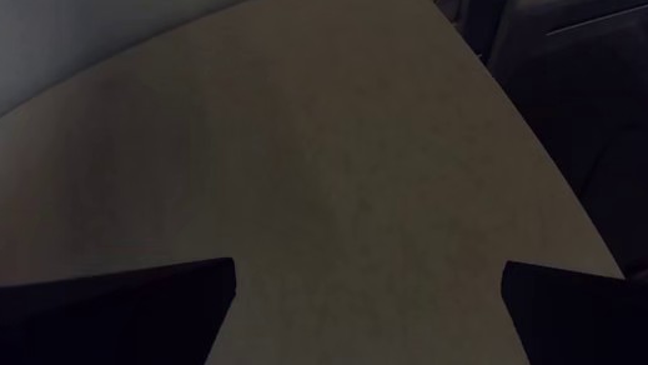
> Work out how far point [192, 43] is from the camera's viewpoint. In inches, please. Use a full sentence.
Point [192, 43] has a depth from the camera of 14.8 in.
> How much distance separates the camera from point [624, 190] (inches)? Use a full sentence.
In this image, the depth of point [624, 190] is roughly 44.3 in.
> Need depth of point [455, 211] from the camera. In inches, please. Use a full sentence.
Point [455, 211] appears at a camera distance of 11.1 in.
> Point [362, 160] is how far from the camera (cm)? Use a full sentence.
Relative to the camera, point [362, 160] sits at a depth of 30.6 cm.
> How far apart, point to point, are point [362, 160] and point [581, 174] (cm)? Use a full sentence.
The distance separating point [362, 160] and point [581, 174] is roughly 115.5 cm.
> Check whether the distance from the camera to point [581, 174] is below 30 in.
No.
